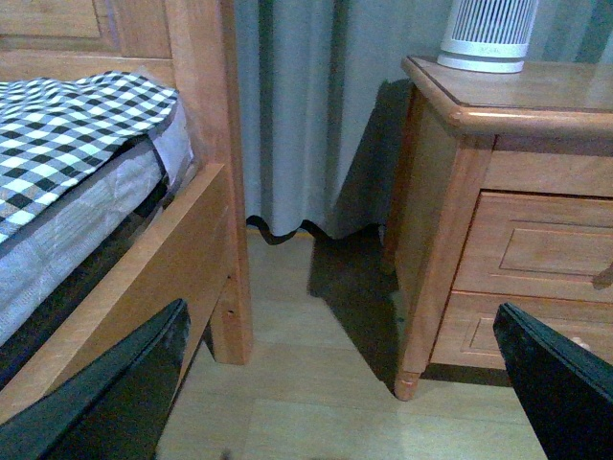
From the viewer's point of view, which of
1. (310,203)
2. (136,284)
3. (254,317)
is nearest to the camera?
(136,284)

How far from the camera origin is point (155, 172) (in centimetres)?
35.4

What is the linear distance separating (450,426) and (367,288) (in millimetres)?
346

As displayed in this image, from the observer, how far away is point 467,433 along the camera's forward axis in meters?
0.590

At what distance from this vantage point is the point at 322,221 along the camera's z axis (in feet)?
3.340

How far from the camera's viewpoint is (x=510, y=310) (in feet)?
0.311

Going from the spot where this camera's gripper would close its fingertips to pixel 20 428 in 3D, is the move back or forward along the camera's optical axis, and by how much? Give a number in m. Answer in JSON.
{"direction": "back", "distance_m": 0.043}

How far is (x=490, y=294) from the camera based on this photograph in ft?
1.611

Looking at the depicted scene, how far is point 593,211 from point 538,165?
9.2 cm

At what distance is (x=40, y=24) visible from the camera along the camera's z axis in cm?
41.6

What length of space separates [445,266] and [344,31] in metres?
0.534

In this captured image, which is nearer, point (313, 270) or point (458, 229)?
point (458, 229)

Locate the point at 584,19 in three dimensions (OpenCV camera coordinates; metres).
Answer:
(0.527, -0.408, 0.719)

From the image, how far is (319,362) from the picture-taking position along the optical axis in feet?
2.290

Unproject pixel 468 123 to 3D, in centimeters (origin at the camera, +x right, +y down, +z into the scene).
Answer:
(15.9, -10.9, 37.1)

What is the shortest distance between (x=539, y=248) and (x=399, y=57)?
508 mm

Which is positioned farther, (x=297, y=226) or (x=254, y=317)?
(x=297, y=226)

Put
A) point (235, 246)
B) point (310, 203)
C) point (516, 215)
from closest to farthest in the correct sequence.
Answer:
1. point (516, 215)
2. point (235, 246)
3. point (310, 203)

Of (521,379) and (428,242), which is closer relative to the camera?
(521,379)

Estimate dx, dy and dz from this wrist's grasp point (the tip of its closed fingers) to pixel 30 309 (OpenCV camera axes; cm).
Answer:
(-16.4, 2.0, 11.1)

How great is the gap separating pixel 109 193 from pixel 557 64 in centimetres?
79.4

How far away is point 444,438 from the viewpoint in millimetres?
582

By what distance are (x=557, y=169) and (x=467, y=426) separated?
42.2 cm

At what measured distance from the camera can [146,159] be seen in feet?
1.111

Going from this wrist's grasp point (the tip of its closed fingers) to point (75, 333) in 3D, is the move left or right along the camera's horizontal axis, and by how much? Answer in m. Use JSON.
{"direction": "left", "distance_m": 0.150}

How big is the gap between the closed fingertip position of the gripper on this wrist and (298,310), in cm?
72.3

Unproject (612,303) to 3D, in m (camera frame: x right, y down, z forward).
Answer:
(0.390, 0.086, 0.482)
